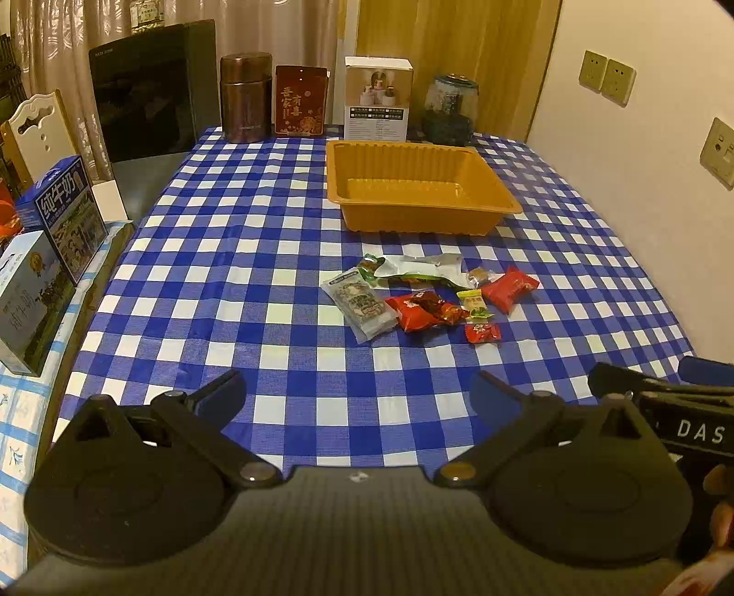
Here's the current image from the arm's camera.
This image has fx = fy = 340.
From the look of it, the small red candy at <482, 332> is 345 mm from the camera.
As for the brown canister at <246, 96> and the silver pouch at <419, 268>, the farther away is the brown canister.
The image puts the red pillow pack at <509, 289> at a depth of 381 mm.
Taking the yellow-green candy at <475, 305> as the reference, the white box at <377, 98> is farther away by 237 mm.
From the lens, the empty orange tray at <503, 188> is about 478 mm away.
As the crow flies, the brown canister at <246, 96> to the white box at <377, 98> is 269 mm.
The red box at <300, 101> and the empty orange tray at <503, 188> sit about 447 mm from each other.
